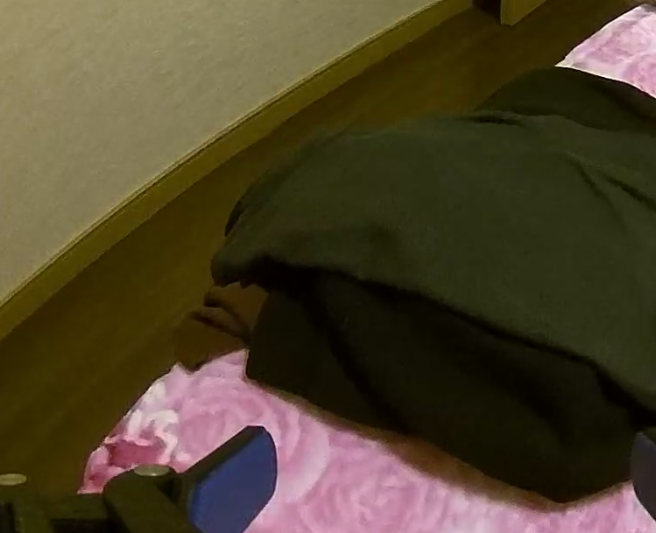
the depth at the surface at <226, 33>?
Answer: Roughly 1.351 m from the viewpoint.
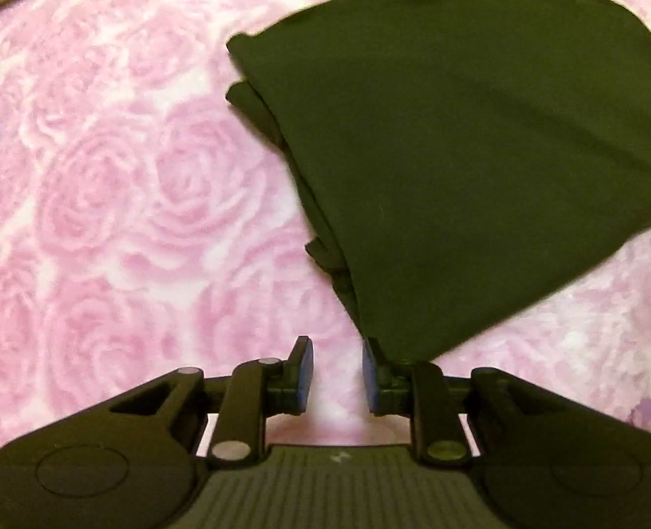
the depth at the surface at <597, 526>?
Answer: Roughly 0.034 m from the viewpoint.
